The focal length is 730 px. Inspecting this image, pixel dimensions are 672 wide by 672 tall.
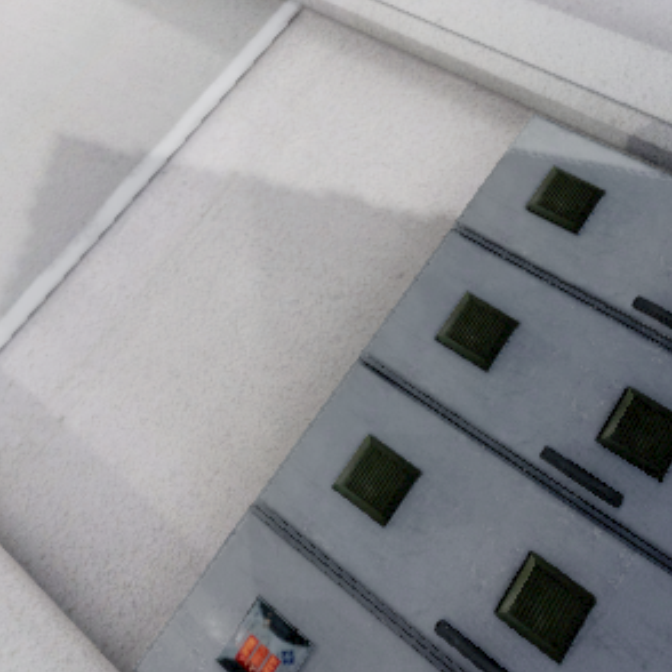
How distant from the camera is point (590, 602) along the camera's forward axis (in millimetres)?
2644

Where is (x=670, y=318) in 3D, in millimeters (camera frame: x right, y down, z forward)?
(1259, -91, 2876)

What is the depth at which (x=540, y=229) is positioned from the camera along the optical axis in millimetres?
3091

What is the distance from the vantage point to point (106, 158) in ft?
14.0

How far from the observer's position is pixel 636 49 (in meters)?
3.75

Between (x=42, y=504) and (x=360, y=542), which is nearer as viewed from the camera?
(x=360, y=542)

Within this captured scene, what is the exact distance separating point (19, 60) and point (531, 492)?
4.17 meters

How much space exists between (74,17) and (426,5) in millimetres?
2452

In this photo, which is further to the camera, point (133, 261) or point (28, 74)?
point (28, 74)

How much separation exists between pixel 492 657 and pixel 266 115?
2.98 meters

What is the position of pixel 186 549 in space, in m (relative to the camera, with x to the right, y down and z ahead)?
(-0.70, 0.94, 3.51)

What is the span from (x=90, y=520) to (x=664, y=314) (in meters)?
2.70

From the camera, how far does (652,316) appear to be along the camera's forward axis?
2905mm

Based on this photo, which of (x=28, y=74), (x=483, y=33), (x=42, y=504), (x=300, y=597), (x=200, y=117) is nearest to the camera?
(x=300, y=597)

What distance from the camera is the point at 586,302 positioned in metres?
3.00

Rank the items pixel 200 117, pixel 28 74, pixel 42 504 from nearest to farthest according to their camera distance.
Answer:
pixel 42 504 < pixel 200 117 < pixel 28 74

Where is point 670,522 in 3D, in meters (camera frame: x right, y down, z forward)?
(1.13, 0.60, 2.70)

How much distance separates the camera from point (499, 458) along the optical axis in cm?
284

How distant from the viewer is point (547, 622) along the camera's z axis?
104 inches

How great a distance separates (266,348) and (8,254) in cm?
169

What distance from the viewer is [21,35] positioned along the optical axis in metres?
4.71

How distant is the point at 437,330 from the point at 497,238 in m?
0.48
